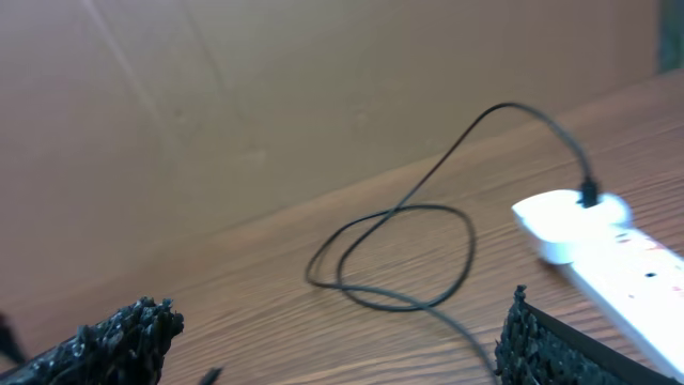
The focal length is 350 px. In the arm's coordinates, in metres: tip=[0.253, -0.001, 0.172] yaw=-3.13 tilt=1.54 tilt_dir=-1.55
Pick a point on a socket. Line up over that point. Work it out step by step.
Socket: pixel (609, 251)
Spot straight below the gripper: below the picture
Offset right in the picture ≈ 0.164 m
Offset up in the picture ≈ 0.153 m
Picture right, in the arm's axes = (cos(yaw), sin(yaw)) = (cos(-3.13), sin(-3.13)) = (-1.000, -0.012)
Picture up, in the arm's axes = (-sin(yaw), cos(yaw)) = (0.012, -1.000)
Move = offset right × picture right + offset up × picture up = 0.164 × (-1.000, -0.012) + 0.153 × (0.012, -1.000) = (-0.162, -0.155) m
Goal = tip + move = (0.253, -0.001) + (-0.162, -0.155) = (0.091, -0.156) m
Length of the move = √((-0.162)² + (-0.155)²) = 0.224 m
Lined up before moving (within 0.02 m)? 0.224 ≥ 0.02, so no
